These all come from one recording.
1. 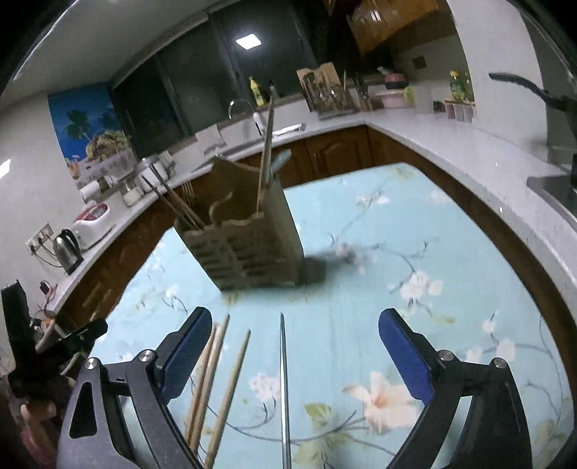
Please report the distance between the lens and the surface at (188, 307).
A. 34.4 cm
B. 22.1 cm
A. 34.4 cm
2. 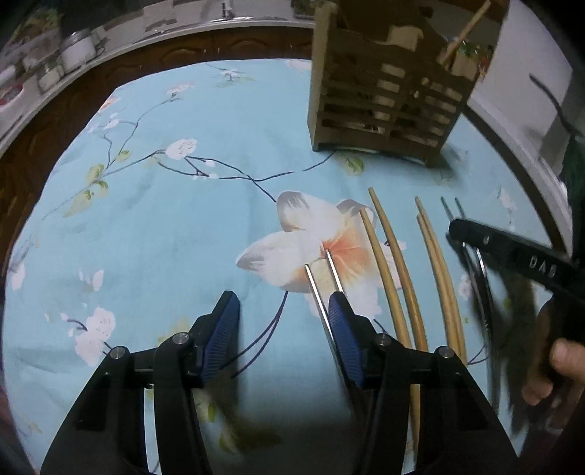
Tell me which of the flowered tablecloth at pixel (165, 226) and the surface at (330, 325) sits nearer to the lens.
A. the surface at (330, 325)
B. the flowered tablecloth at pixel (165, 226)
A. the surface at (330, 325)
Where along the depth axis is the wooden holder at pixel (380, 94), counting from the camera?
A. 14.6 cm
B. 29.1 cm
A. 14.6 cm
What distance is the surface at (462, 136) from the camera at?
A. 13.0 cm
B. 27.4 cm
B. 27.4 cm
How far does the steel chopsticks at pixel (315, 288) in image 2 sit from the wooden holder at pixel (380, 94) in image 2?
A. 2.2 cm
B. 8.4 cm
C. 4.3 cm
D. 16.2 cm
D. 16.2 cm
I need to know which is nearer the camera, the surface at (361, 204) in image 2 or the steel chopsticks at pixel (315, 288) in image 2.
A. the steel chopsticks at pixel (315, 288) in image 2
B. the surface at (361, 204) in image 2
A. the steel chopsticks at pixel (315, 288) in image 2
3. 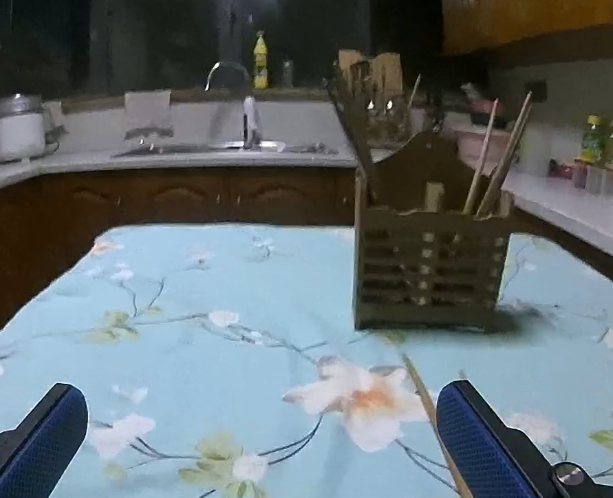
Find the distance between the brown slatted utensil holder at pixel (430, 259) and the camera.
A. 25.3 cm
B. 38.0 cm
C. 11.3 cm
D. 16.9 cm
B. 38.0 cm
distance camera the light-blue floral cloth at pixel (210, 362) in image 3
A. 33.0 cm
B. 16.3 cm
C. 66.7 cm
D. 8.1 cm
A. 33.0 cm
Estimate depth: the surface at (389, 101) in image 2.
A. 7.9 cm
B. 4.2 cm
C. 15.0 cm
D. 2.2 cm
C. 15.0 cm
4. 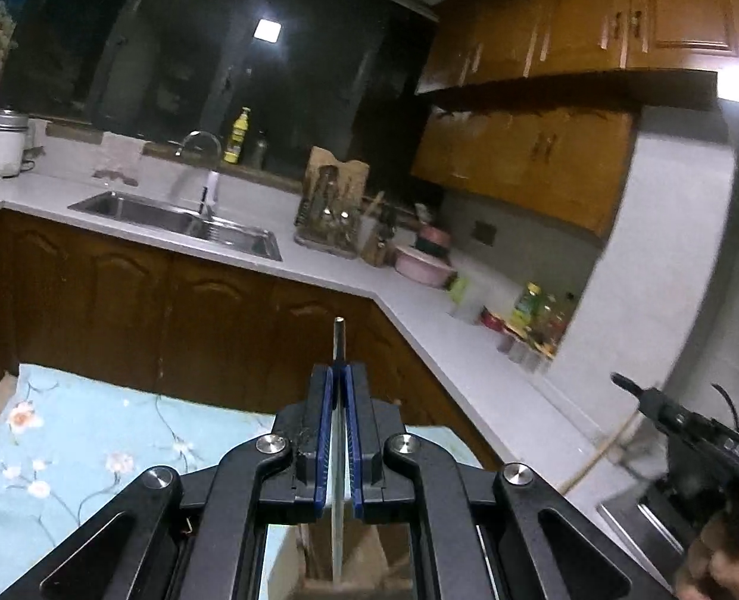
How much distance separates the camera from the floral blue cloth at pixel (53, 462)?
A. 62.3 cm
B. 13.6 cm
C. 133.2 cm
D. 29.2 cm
D. 29.2 cm
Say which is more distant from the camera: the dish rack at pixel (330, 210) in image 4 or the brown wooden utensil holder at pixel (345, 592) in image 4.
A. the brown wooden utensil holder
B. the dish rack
B. the dish rack
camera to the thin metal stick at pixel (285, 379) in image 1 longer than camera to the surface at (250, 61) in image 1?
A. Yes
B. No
B. No
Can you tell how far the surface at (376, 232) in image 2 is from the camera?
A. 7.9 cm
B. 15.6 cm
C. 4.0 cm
B. 15.6 cm
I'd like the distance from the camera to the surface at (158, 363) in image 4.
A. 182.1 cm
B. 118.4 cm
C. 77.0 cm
B. 118.4 cm
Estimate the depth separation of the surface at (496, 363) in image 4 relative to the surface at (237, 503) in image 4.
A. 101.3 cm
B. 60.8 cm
A. 101.3 cm
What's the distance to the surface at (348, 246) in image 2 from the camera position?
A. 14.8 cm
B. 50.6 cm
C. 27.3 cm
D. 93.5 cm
A. 14.8 cm
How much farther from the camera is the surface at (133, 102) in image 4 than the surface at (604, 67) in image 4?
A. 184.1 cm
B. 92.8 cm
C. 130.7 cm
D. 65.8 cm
D. 65.8 cm
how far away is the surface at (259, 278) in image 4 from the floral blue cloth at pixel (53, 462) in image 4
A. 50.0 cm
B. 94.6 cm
B. 94.6 cm
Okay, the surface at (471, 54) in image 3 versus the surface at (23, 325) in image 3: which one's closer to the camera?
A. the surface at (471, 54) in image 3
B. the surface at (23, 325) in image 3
B. the surface at (23, 325) in image 3
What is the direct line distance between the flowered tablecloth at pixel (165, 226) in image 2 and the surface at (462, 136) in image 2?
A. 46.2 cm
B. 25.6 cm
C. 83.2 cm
A. 46.2 cm
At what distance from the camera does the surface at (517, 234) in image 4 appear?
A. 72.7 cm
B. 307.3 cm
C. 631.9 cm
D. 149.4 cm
D. 149.4 cm
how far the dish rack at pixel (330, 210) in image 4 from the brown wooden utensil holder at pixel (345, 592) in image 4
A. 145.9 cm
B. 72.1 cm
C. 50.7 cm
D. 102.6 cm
A. 145.9 cm
